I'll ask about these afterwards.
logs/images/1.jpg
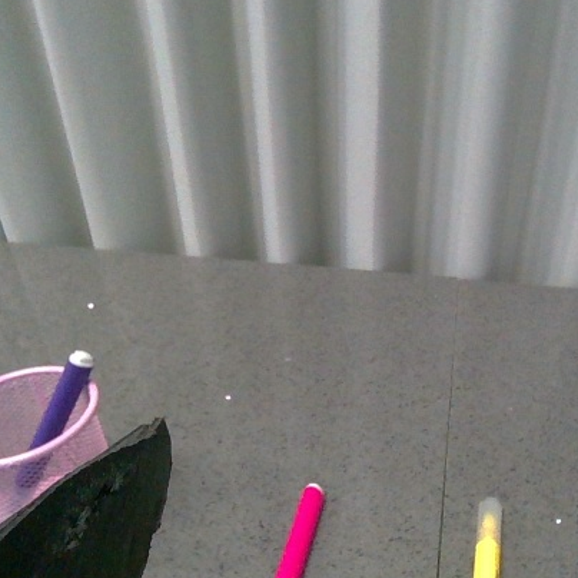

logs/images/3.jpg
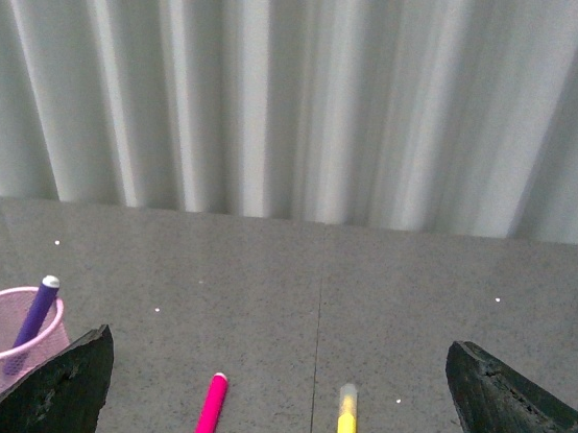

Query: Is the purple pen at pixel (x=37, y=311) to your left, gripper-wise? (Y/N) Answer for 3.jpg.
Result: Y
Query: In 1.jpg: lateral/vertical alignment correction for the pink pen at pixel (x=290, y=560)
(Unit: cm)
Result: left by 4.7 cm, down by 22.8 cm
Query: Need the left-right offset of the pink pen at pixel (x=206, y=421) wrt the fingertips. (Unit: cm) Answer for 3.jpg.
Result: left by 4.4 cm
